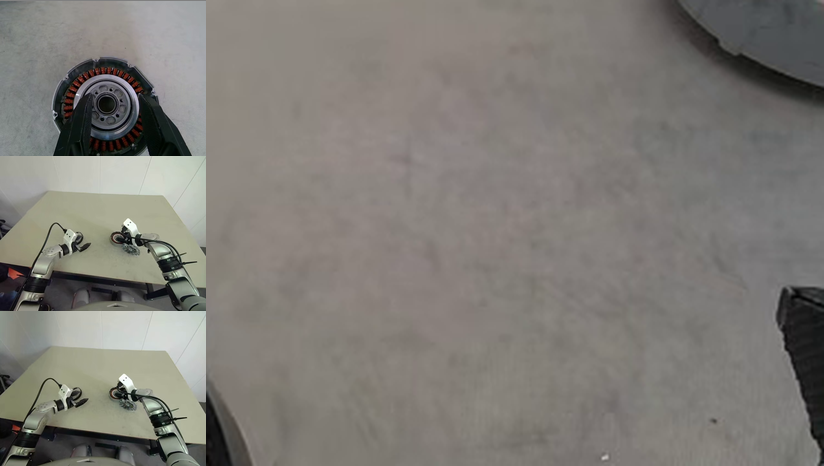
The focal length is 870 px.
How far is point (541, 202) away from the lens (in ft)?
0.478

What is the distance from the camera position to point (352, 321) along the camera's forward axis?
124mm

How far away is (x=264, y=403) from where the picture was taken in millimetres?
111

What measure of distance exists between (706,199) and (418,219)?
0.160 ft

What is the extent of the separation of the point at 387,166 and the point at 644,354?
5.3 centimetres

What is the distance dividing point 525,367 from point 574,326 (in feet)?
0.036

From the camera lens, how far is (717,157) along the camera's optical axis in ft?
0.514

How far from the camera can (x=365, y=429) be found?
0.370ft

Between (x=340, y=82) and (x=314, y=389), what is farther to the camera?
(x=340, y=82)

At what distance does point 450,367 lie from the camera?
12.2 cm

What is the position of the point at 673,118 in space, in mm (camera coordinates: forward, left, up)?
(163, -28, 21)

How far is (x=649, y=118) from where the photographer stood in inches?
6.38

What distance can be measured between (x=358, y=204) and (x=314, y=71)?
0.035 meters

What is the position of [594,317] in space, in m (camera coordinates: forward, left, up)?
(0.131, -0.011, -0.013)

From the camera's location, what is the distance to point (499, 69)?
0.546 feet

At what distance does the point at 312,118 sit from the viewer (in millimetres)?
152

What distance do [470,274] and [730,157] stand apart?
0.054 m

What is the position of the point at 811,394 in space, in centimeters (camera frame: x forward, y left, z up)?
(9.9, -3.2, -1.8)
